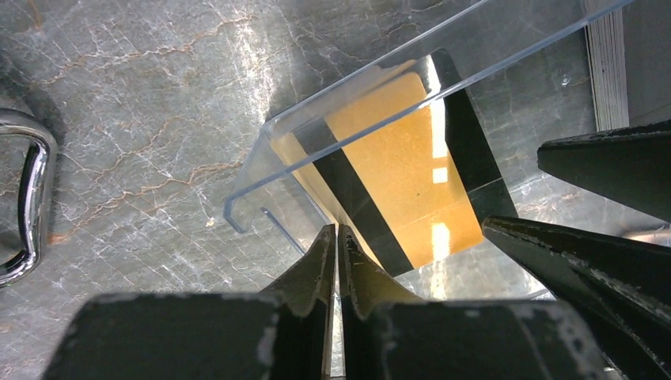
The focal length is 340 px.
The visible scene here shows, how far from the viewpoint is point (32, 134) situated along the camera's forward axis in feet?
0.458

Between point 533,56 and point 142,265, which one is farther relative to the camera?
point 142,265

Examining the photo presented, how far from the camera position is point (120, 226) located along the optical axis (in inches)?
7.14

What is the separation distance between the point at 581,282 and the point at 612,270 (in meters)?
0.016

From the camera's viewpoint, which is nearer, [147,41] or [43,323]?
[147,41]

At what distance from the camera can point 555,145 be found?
0.123 metres

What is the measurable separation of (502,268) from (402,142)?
0.375 ft

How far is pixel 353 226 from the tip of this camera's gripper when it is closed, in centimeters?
2.9

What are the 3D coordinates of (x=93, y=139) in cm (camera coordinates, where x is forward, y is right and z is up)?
(15.5, -11.3, 2.4)

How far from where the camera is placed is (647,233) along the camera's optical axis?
7.72 inches

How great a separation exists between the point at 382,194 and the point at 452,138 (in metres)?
0.041

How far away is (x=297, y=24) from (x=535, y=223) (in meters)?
0.111

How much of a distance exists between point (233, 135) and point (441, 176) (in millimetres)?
99

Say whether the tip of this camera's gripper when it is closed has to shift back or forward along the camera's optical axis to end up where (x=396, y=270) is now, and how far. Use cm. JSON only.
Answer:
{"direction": "forward", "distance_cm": 4.6}

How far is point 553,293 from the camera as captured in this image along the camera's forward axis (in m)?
0.115

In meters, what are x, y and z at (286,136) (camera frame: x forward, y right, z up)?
(0.144, -0.023, 0.023)

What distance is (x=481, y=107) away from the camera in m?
0.152

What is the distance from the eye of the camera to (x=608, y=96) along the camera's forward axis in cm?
15.2

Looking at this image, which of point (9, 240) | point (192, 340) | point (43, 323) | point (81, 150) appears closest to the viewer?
point (192, 340)

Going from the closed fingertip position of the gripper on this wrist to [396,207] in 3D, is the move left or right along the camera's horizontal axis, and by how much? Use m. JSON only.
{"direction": "right", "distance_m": 0.029}

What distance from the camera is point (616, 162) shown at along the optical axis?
10.7cm

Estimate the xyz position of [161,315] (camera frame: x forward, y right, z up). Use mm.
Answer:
(32, -17, -12)

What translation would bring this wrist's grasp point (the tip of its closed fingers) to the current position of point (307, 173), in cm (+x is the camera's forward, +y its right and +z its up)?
(1.1, -1.4, 2.7)

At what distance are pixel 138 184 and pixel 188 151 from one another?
0.033 m

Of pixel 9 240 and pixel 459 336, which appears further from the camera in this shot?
pixel 9 240

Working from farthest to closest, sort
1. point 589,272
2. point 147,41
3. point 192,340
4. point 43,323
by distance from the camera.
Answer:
1. point 43,323
2. point 147,41
3. point 589,272
4. point 192,340

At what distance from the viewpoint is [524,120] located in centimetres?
15.6
